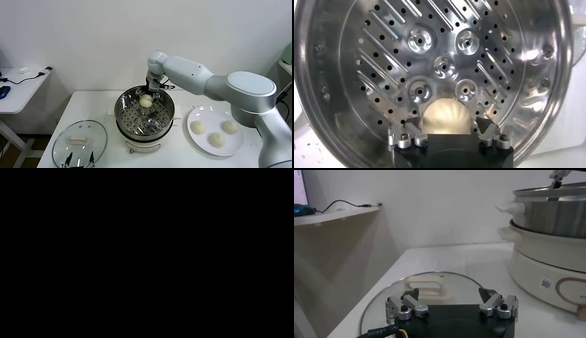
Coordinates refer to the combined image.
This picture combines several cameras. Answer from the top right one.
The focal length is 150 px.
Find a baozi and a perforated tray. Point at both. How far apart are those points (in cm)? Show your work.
Baozi: pixel (446, 116), depth ≈ 22.6 cm
Perforated tray: pixel (444, 54), depth ≈ 21.7 cm
Difference in the image plane ≈ 9.1 cm
Depth difference = 22.6 − 21.7 = 0.9 cm
Total distance = √(difference in the image plane² + depth difference²) = √(9.1² + 0.9²) = 9.1 cm
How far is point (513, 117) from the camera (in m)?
0.24
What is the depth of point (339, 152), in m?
0.14
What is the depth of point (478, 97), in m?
0.24
